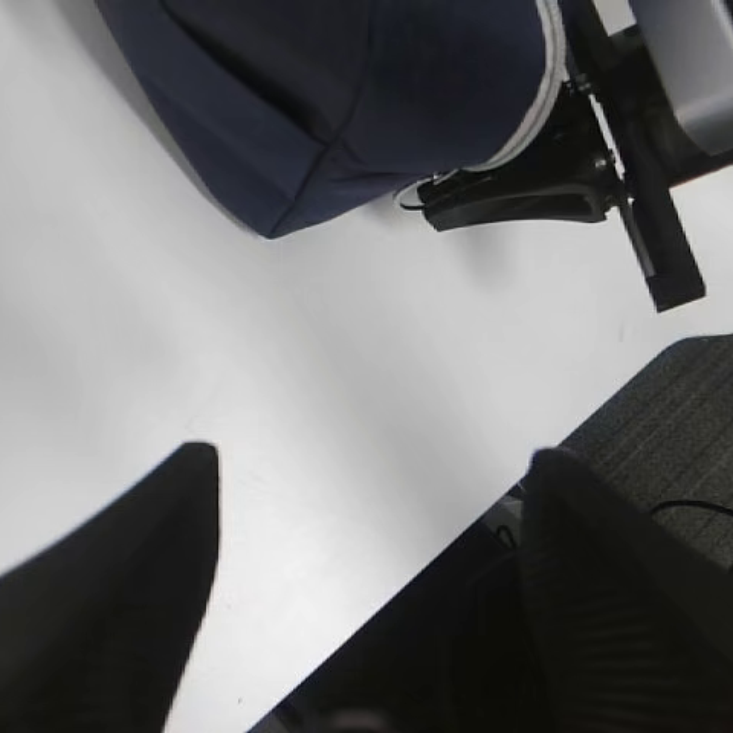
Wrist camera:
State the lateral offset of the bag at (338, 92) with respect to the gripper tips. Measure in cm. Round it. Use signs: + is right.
-1
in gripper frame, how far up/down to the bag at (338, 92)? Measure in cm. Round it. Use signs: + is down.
-6
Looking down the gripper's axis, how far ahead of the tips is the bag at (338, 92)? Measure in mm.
125
